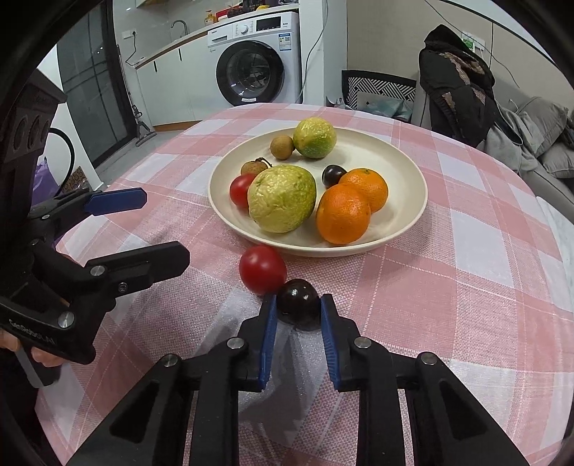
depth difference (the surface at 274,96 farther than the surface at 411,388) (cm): 84.9
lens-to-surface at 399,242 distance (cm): 13.5
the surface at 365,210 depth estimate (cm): 11.2
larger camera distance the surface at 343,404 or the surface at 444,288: surface at 444,288
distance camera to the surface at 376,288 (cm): 11.6
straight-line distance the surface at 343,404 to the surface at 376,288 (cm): 6.5
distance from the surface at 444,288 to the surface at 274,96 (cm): 113.5
